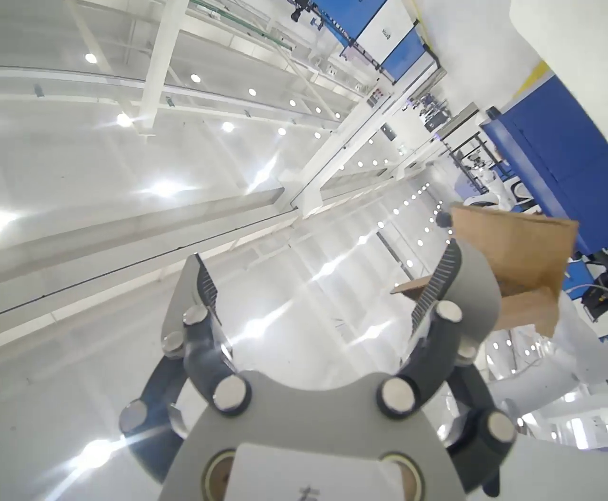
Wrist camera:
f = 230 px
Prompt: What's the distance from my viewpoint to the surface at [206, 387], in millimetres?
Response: 62

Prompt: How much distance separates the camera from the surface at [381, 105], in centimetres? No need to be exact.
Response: 442

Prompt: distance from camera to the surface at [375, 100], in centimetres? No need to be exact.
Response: 444

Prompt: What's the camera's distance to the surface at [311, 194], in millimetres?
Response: 4788

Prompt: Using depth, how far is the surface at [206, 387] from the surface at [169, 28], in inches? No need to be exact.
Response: 128

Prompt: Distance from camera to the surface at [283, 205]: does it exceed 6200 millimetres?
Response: no

